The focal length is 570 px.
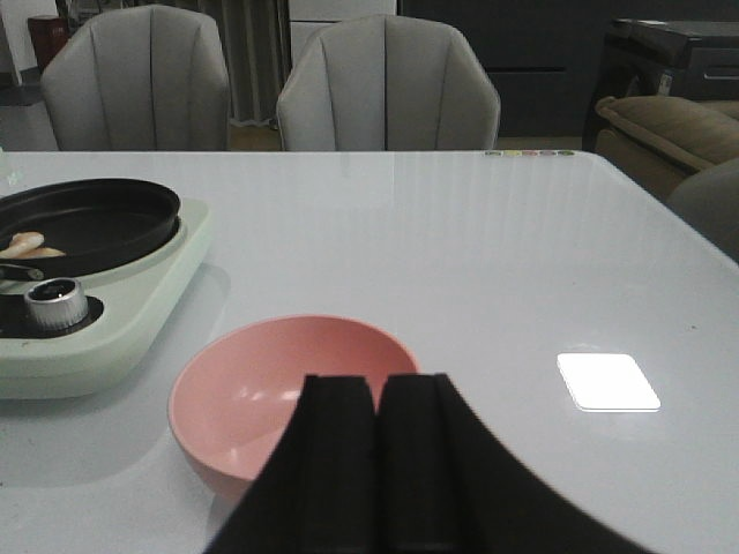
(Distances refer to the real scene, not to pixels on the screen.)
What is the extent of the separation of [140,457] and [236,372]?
0.07 m

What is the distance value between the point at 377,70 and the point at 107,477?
112.8cm

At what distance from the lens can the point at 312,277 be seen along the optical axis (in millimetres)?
535

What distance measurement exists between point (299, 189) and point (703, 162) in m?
0.95

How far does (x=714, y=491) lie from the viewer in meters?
0.32

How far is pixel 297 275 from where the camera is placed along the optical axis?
1.770ft

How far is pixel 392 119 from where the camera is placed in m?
1.31

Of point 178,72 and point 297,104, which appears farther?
point 178,72

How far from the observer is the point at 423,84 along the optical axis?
1.27 metres

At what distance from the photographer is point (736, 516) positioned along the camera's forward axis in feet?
0.98

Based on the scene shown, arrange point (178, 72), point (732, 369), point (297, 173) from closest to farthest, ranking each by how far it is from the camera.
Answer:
point (732, 369), point (297, 173), point (178, 72)

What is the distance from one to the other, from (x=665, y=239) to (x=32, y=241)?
59.6cm

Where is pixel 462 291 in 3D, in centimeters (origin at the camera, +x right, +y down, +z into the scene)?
(8.7, 2.5, 51.3)

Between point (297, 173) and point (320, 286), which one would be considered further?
point (297, 173)

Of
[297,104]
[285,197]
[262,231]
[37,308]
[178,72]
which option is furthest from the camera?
[178,72]

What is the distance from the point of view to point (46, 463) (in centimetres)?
33.4

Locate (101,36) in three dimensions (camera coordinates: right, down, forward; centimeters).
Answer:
(-68.3, -58.7, 148.0)

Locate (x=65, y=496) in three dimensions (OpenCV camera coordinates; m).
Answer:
(-0.165, 0.128, 0.314)

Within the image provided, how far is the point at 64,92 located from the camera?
145.1 cm

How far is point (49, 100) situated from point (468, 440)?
1647mm

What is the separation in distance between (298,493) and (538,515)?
0.104ft

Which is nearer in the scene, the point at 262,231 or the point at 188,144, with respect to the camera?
the point at 262,231

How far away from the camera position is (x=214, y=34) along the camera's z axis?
1.48 meters
